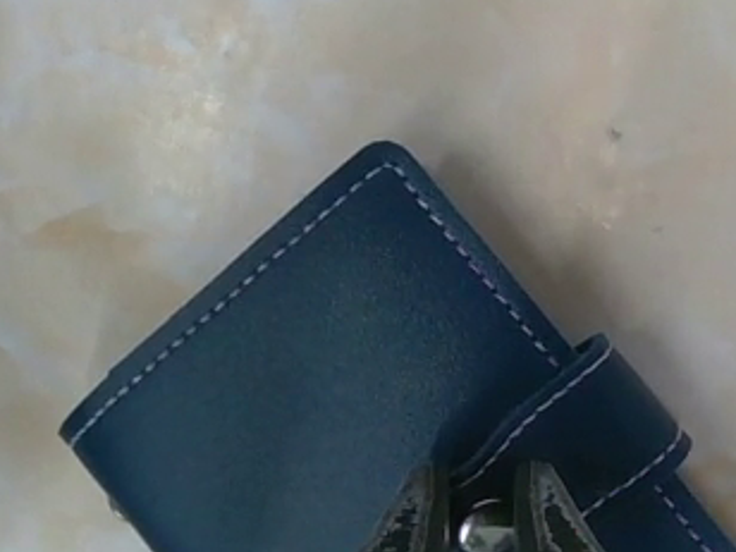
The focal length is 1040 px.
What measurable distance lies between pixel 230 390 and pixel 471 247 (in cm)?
4.4

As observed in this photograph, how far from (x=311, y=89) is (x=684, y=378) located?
0.246ft

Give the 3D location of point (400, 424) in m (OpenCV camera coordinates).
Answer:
(0.005, 0.022, 0.154)

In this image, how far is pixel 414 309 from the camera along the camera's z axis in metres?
0.151

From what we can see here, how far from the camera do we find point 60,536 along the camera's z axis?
19.5 cm

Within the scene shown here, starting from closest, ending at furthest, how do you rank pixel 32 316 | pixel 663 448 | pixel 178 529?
pixel 663 448 < pixel 178 529 < pixel 32 316

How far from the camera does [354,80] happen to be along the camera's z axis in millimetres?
168

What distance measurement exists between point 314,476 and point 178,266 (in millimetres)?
45

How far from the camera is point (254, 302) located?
0.160m

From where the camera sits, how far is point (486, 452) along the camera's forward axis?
14.6 centimetres

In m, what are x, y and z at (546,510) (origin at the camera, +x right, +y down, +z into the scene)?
(0.021, 0.027, 0.117)

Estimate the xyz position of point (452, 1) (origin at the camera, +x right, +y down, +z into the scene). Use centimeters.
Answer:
(1.4, -4.2, 16.2)

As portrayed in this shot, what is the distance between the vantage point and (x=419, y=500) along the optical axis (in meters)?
0.123

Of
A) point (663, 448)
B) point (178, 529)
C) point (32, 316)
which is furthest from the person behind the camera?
point (32, 316)

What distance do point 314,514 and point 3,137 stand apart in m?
0.086

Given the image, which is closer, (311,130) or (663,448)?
(663,448)

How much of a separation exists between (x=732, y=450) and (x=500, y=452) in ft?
0.129

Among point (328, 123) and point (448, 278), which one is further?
point (328, 123)

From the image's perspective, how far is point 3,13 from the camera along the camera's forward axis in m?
0.187

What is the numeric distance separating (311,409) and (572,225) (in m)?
0.049

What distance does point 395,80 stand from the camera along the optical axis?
0.166m

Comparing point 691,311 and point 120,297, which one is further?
point 120,297

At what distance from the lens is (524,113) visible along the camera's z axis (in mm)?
160
